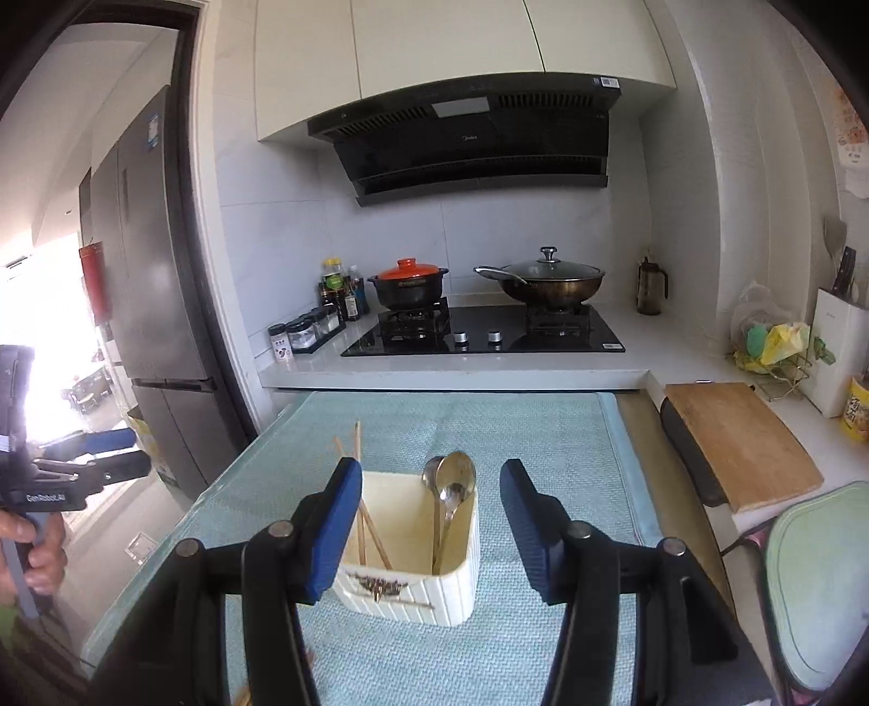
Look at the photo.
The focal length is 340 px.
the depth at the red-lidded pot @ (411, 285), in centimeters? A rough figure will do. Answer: ~93 cm.
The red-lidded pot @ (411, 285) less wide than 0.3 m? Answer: Yes.
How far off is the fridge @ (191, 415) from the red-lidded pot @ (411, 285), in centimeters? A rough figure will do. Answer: ~95 cm.
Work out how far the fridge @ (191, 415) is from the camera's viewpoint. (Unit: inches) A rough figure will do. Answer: ~40 in.
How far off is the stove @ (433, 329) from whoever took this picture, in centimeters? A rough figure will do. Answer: ~97 cm.
